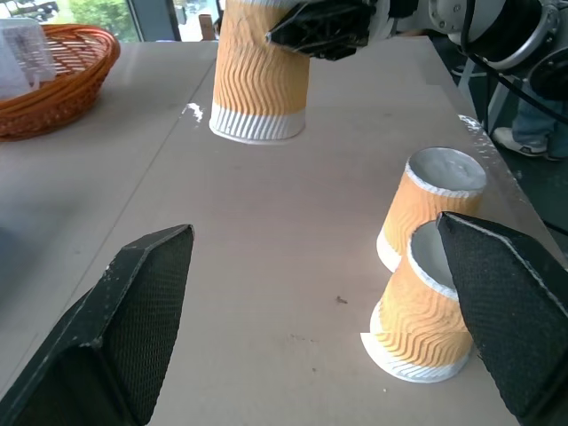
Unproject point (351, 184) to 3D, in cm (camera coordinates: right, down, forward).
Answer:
(6.8, -3.1, 36.3)

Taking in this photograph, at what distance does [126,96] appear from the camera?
0.518m

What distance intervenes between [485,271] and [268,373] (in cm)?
18.0

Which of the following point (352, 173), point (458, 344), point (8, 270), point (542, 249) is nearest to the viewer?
point (542, 249)

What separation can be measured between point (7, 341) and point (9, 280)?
0.197 ft

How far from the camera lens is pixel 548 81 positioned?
0.300 meters

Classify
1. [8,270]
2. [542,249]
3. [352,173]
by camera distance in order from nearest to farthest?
[542,249] < [8,270] < [352,173]

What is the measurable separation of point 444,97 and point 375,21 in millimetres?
321

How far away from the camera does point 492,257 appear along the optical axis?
7.6 centimetres

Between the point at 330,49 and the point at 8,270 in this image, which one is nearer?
the point at 330,49

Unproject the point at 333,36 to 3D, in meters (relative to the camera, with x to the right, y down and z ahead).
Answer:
(0.029, -0.108, 0.211)

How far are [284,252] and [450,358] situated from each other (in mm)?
144

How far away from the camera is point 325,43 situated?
0.215m

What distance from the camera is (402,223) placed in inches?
10.03

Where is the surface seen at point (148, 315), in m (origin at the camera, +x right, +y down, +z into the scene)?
(-0.028, 0.021, 0.071)

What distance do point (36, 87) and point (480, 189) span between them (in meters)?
0.498

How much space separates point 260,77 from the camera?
0.225m

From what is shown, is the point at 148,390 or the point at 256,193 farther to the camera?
the point at 256,193

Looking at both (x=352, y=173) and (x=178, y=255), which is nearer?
(x=178, y=255)

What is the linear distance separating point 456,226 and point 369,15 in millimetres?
173

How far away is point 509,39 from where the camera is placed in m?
0.285

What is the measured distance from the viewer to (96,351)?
0.185 feet

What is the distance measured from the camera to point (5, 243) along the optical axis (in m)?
0.310
